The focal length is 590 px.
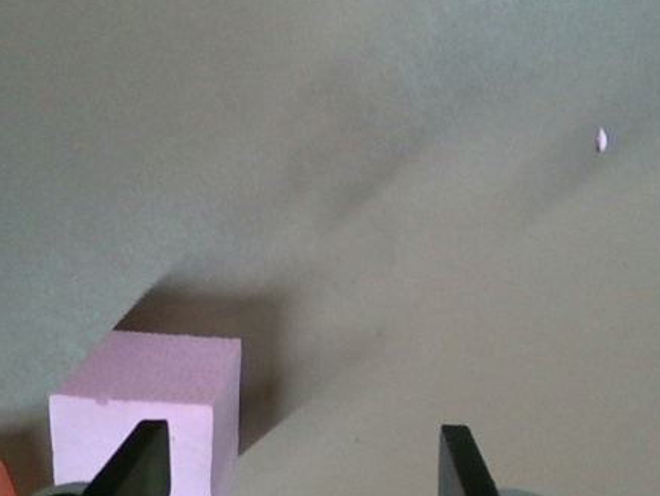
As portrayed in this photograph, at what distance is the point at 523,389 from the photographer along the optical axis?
0.272 m

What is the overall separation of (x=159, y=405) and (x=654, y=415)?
0.223m

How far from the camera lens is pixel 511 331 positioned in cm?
26.5

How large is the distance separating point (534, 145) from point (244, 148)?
120 millimetres

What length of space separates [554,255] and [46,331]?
23.0cm

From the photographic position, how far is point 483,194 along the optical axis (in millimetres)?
248

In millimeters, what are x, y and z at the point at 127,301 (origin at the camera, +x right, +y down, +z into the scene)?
(-91, 24, 266)

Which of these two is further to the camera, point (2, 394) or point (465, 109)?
point (2, 394)

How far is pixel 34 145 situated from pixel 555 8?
0.220m

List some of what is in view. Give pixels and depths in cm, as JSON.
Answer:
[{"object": "pink block", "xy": [105, 437], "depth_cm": 21.7}]

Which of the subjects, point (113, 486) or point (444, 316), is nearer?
point (113, 486)

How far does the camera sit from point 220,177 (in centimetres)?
25.0

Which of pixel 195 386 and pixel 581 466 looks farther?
pixel 581 466

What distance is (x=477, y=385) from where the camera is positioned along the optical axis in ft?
0.894

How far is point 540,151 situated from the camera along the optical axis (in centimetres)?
24.3

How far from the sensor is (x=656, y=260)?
0.254m

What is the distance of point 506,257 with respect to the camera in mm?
255

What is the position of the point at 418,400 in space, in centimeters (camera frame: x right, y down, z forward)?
(4.1, 7.1, 27.5)
